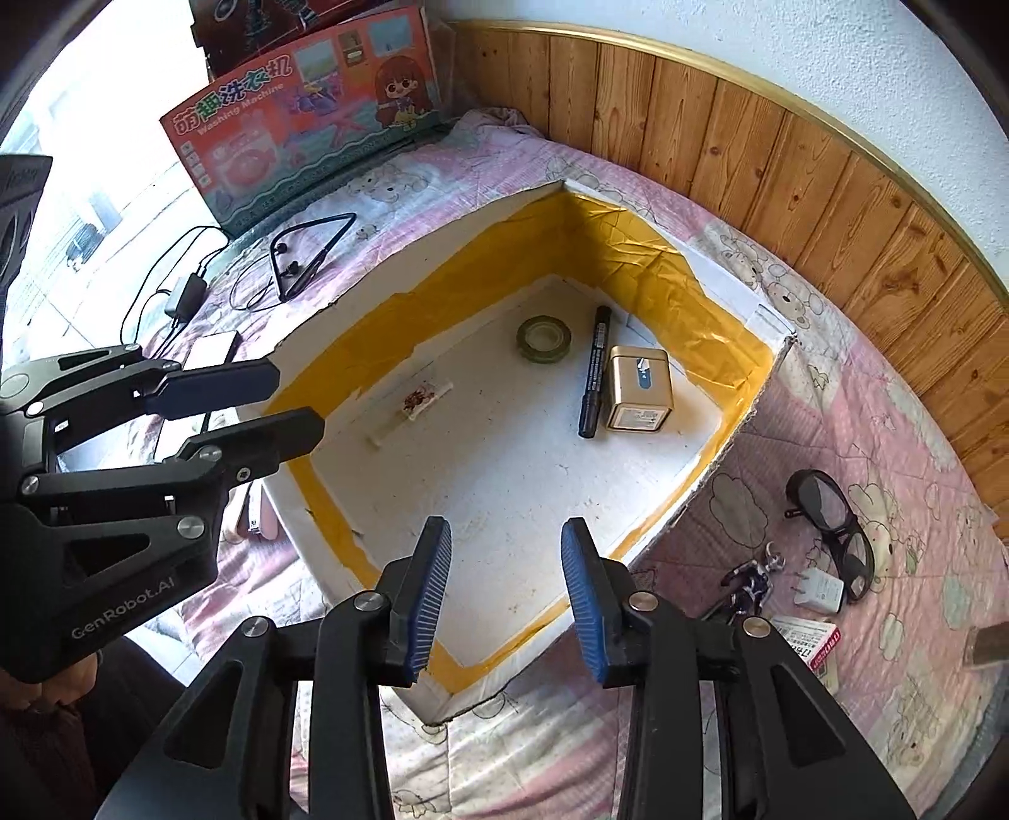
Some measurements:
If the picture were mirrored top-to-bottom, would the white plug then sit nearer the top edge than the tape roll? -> yes
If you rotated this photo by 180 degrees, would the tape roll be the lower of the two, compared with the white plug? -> yes
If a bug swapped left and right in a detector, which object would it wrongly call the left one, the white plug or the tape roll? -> the white plug
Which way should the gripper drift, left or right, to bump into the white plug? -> right
